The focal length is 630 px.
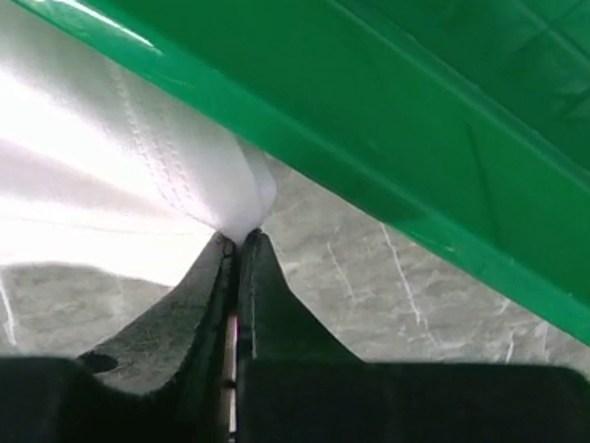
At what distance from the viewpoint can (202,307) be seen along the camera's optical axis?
98mm

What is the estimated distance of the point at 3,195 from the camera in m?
0.191

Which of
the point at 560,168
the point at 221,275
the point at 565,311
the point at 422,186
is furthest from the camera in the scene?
the point at 560,168

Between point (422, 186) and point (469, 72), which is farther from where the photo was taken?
point (469, 72)

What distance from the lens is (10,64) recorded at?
0.149 m

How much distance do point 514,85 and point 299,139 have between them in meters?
0.090

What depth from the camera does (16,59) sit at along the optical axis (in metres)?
0.148

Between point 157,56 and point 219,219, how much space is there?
51 millimetres

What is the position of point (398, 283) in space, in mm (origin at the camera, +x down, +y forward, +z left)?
(25, 263, -42)

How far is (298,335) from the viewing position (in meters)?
0.088

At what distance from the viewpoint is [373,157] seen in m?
0.139

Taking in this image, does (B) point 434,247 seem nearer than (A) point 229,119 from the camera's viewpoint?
No

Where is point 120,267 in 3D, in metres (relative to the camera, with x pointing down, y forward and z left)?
(0.018, 0.251, 0.070)

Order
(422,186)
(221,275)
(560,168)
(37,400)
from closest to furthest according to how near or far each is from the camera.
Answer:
(37,400) < (221,275) < (422,186) < (560,168)

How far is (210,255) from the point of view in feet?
0.415

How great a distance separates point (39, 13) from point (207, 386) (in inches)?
3.70

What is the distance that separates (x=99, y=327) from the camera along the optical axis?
29.1cm

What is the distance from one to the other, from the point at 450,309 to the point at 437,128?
12.8 centimetres

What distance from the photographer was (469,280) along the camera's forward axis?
10.26 inches

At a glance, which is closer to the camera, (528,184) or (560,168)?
(528,184)

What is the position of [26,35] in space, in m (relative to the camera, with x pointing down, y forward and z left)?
(-0.045, 0.146, 0.065)

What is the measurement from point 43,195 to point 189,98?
8.8cm

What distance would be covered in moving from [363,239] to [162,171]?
4.25 inches
